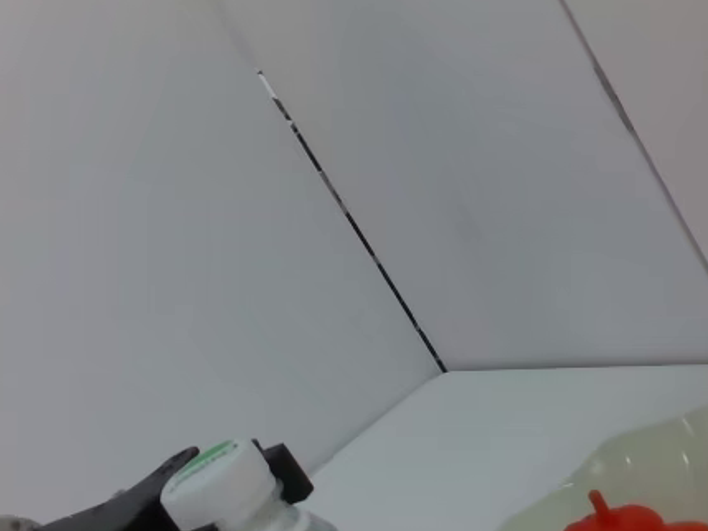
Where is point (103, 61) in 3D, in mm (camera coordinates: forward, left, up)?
(887, 217, 177)

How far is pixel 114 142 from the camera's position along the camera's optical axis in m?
0.887

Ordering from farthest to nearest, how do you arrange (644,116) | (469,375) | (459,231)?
(469,375) > (459,231) > (644,116)

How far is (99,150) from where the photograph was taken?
882mm

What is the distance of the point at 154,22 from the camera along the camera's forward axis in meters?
0.905

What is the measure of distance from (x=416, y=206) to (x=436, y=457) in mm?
213

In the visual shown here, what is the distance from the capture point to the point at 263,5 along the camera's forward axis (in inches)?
34.10

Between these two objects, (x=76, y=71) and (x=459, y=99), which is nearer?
(x=459, y=99)

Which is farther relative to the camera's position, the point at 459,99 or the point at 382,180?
the point at 382,180

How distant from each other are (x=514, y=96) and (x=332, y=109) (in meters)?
0.242

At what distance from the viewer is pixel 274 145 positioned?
940 millimetres

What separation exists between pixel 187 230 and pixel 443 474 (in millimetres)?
328

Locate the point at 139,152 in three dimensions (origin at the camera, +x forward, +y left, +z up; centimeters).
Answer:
(89.4, 18.9, 10.0)

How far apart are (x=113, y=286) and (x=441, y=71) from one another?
35.5 cm

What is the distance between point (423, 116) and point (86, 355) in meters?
0.356

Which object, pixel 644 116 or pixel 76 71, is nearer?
pixel 644 116

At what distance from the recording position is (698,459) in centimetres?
46.8

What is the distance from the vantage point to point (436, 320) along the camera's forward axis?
37.02 inches

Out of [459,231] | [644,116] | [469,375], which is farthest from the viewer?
[469,375]

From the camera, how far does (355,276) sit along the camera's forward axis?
0.964 metres

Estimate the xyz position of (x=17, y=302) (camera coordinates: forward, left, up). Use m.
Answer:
(0.852, 0.280, -0.031)

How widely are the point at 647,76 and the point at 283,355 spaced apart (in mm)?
475

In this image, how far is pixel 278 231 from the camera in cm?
93.8
